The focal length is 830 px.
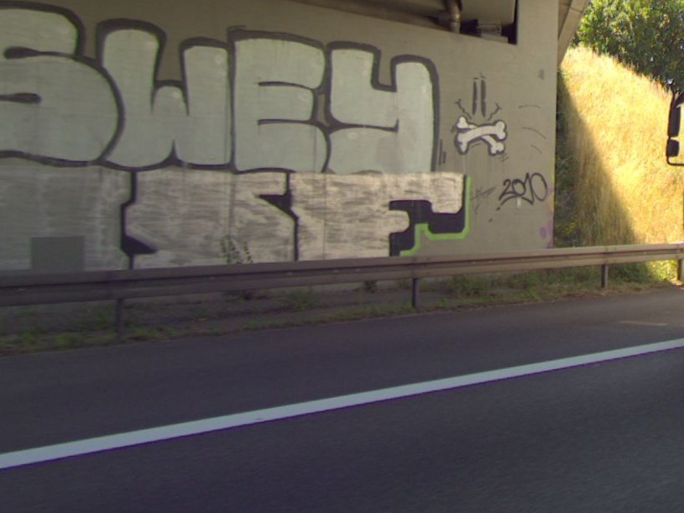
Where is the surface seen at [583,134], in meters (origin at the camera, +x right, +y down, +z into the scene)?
(6.99, -3.37, 23.27)

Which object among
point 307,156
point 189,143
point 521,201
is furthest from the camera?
point 521,201

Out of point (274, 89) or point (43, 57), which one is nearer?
point (43, 57)

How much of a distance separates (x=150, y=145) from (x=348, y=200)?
3497 mm

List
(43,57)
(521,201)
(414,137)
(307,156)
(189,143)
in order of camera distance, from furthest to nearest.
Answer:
1. (521,201)
2. (414,137)
3. (307,156)
4. (189,143)
5. (43,57)

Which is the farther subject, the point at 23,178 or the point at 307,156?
the point at 307,156

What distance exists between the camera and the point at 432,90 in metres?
15.5

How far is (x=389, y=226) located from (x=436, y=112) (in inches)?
89.6

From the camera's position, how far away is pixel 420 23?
15250 mm

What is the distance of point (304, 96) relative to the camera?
14160mm

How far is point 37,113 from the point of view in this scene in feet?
39.8

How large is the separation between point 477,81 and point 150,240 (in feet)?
22.5

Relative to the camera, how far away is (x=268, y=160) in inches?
550

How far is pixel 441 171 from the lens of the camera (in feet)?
51.5

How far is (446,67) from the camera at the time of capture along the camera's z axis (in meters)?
15.6

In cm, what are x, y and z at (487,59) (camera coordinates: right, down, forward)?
(286, -375, 1609)

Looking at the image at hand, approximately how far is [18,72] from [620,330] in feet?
28.1

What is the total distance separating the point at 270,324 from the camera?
10.4 meters

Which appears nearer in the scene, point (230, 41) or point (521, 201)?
point (230, 41)

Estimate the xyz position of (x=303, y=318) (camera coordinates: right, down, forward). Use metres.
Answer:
(-0.45, 0.74, 10.68)

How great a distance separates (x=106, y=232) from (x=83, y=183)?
0.74 meters

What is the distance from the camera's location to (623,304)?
37.5ft

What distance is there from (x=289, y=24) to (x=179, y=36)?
1881mm
